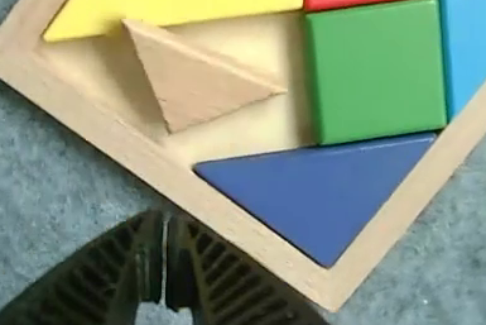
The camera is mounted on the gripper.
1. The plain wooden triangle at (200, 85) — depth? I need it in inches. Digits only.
6.0
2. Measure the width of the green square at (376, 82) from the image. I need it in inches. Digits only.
1.3
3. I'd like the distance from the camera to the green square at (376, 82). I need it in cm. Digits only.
14.8
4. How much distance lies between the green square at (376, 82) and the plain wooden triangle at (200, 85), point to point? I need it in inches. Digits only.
1.8
